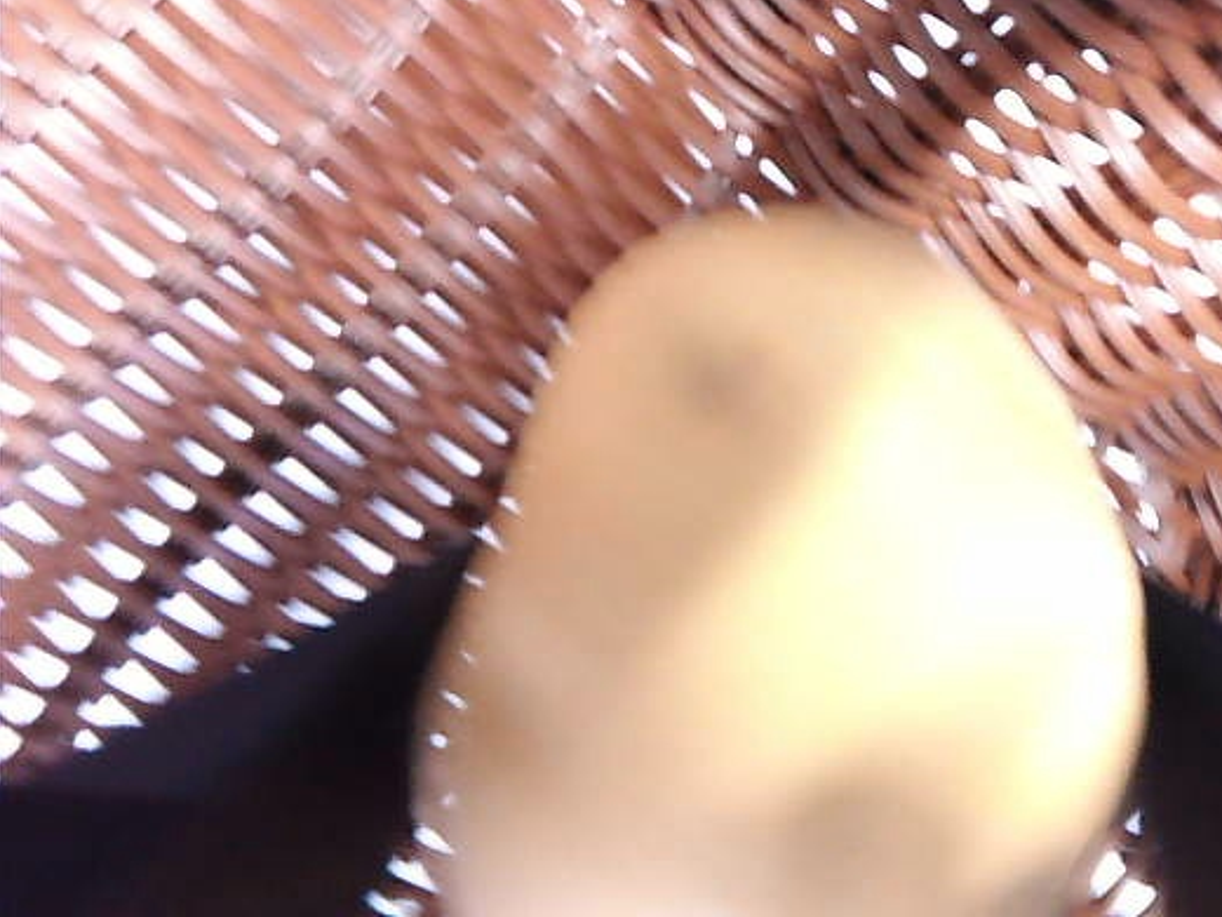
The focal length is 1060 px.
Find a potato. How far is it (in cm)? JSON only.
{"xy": [783, 577], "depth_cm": 8.6}
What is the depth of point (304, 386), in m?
0.163
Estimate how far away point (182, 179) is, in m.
0.153
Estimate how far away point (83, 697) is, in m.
0.164
